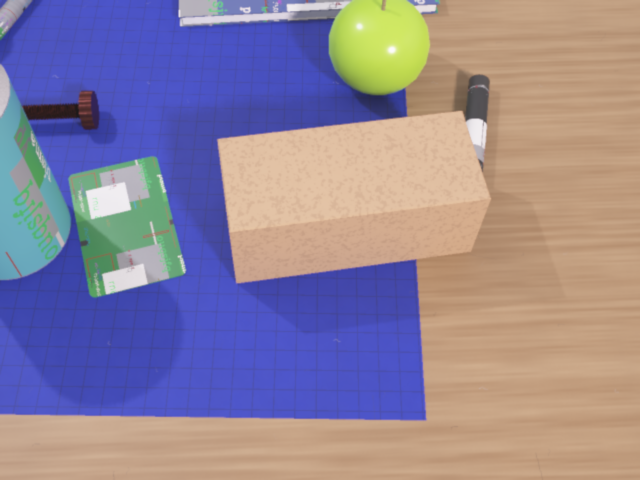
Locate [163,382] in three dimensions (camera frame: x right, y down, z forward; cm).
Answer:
(-8.2, 7.5, 41.8)

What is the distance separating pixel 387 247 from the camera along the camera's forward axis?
441 millimetres

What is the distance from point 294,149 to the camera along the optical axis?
0.426m

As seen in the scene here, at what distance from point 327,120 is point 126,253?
15.2cm

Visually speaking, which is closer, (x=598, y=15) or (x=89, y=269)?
(x=89, y=269)

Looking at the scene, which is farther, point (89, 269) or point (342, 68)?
point (342, 68)

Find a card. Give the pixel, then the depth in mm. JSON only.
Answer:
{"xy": [125, 226], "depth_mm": 465}

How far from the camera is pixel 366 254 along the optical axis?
0.444 m

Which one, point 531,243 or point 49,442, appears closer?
point 49,442

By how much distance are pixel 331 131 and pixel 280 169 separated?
3.7 cm

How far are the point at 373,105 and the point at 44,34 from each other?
229 millimetres

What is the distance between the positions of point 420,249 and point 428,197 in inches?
1.80

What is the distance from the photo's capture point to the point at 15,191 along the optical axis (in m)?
0.389

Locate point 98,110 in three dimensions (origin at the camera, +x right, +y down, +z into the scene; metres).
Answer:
(-0.140, -0.082, 0.503)

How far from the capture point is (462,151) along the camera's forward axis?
42.8 centimetres

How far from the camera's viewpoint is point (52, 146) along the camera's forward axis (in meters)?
0.493

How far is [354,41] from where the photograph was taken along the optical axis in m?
0.478

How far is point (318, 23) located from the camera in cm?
55.2
